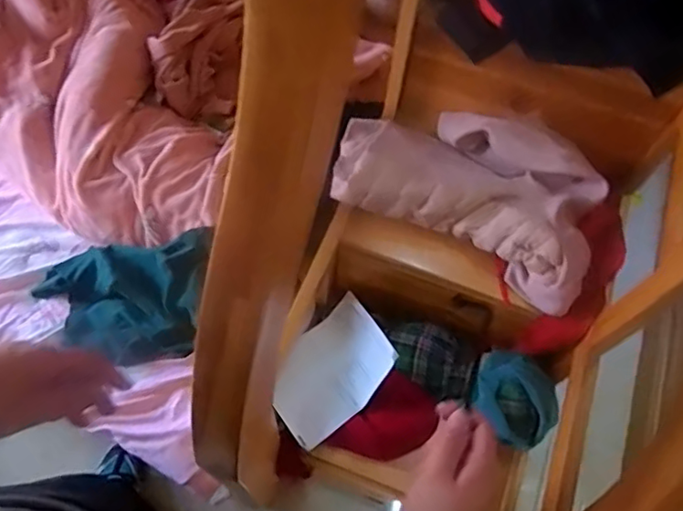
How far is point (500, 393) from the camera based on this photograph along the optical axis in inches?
43.76

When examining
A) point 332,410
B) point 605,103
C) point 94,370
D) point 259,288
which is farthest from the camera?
point 332,410

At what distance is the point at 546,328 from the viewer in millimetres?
1068

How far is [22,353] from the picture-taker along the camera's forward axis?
44.7 centimetres

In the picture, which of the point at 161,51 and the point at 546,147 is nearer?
the point at 546,147

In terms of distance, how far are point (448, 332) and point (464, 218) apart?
252 mm

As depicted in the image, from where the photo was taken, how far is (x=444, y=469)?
0.467 m

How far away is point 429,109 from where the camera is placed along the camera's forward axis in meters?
1.140

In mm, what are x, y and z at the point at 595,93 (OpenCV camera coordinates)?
(430, -274, 988)

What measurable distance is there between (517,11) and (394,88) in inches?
11.14

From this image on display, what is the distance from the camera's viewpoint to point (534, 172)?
1.082 metres

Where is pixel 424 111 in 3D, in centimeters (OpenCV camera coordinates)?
(16.2, -28.2, 114.7)

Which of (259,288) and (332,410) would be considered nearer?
(259,288)

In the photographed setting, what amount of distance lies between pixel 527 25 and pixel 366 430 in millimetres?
794

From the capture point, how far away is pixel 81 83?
1209mm

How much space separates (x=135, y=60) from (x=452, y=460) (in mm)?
1152

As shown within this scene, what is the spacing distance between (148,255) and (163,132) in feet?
0.893

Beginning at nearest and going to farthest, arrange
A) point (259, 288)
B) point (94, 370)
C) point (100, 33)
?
1. point (94, 370)
2. point (259, 288)
3. point (100, 33)

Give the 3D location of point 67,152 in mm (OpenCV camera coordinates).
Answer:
(-557, -209, 1186)

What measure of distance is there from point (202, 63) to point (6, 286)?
624mm

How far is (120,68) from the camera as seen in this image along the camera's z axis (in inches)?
49.43

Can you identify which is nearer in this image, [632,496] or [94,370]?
[94,370]

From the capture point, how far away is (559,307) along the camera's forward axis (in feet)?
3.329
